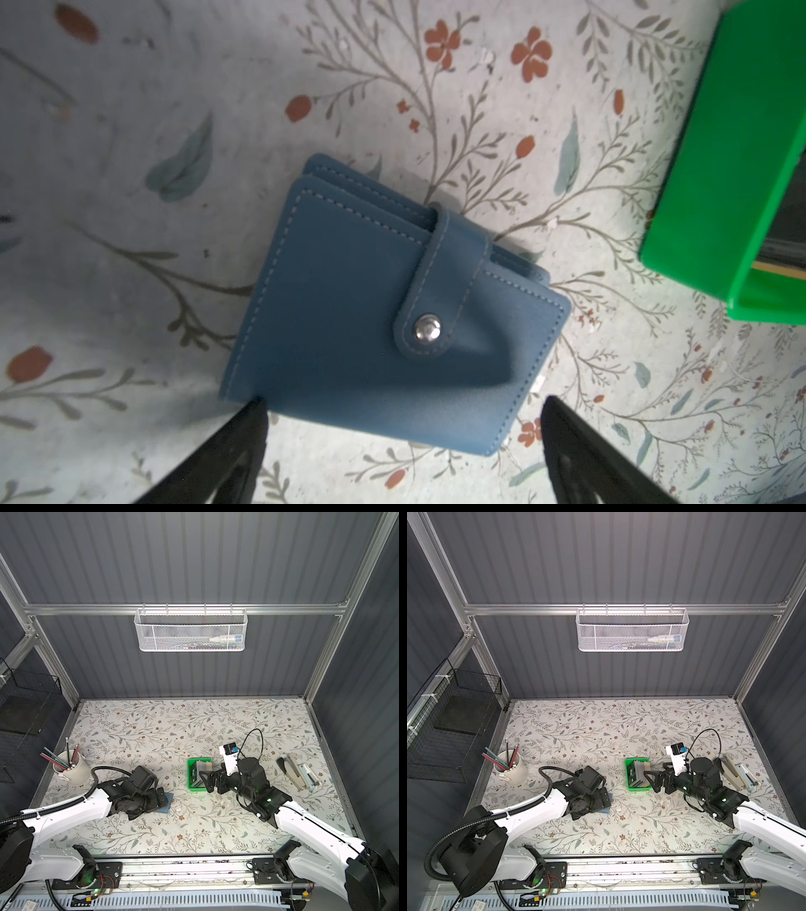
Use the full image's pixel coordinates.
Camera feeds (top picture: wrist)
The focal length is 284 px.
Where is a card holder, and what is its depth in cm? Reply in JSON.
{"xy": [349, 304], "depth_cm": 8.7}
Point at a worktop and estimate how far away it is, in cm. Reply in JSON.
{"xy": [130, 174], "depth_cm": 7.6}
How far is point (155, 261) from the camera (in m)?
0.082
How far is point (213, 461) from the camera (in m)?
0.068
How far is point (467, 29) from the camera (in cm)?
9.3
